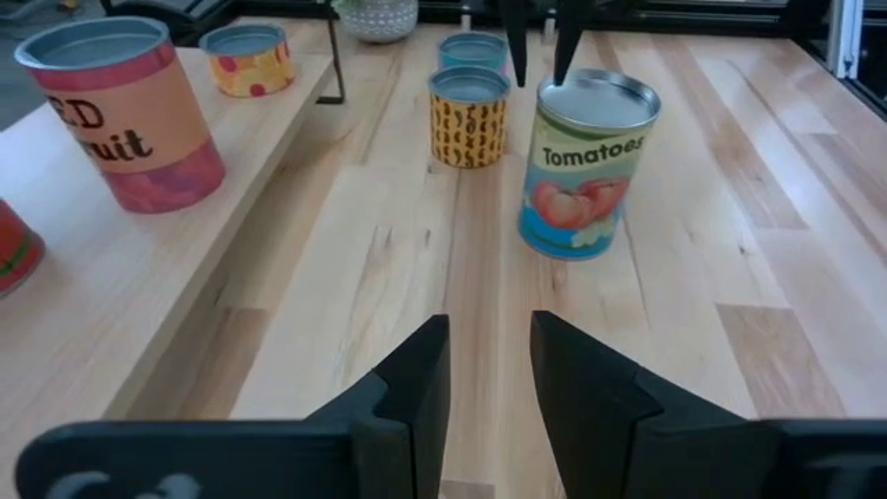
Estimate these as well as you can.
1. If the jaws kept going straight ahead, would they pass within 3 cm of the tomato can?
No.
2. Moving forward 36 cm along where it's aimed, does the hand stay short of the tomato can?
No.
